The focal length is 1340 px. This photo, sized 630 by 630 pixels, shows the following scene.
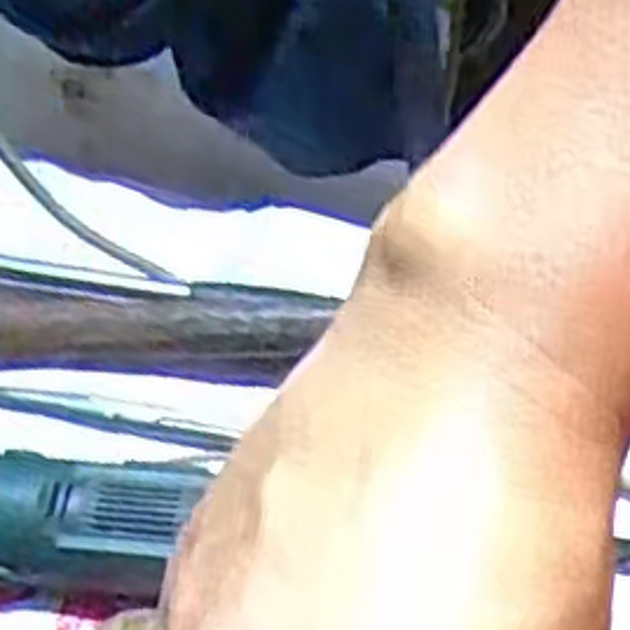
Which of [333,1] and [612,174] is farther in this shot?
[333,1]

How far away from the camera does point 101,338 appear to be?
1.841 ft

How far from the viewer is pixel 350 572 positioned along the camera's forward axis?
0.22 meters

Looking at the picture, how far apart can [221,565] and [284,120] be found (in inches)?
16.43

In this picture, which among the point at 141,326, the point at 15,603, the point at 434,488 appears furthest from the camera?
the point at 141,326

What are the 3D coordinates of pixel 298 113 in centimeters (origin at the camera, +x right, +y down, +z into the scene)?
(-0.7, -9.4, 62.5)

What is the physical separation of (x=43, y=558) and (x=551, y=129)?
315mm

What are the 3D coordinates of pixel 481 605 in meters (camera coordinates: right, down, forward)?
(0.027, 0.047, 0.213)

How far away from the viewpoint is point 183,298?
0.58 meters

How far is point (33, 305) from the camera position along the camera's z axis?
0.58 m

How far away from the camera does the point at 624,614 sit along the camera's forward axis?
1.633ft

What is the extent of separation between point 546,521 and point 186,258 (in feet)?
1.47

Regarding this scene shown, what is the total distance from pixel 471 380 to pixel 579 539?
32 mm

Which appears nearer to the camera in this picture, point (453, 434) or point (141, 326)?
point (453, 434)

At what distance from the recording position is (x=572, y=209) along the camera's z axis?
0.732ft

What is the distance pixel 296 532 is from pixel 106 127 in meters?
0.49

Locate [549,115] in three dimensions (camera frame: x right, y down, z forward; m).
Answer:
(0.040, -0.034, 0.229)

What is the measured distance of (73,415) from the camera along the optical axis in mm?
555

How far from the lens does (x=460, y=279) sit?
0.23m

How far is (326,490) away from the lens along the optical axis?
22.7 centimetres

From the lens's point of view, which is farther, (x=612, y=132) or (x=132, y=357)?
(x=132, y=357)

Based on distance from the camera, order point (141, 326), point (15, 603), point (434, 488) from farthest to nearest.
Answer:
point (141, 326)
point (15, 603)
point (434, 488)
